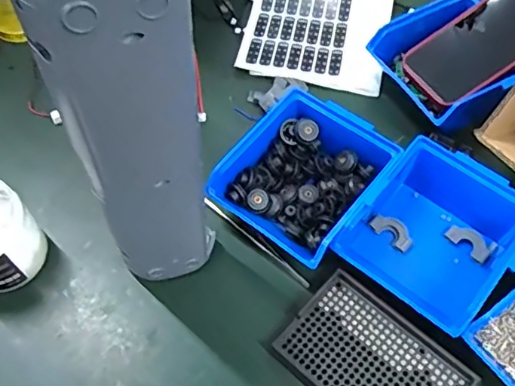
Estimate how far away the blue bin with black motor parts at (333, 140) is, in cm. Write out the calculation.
Endpoints: (347, 110), (256, 230)
True size ≈ 13.4 cm
Size in the image = √((347 - 256)² + (230 - 110)²) = 151 px
Focal length ≈ 540 px
Depth = focal length × true size / size in the image = 540 × 13.4 / 151 = 47.9 cm
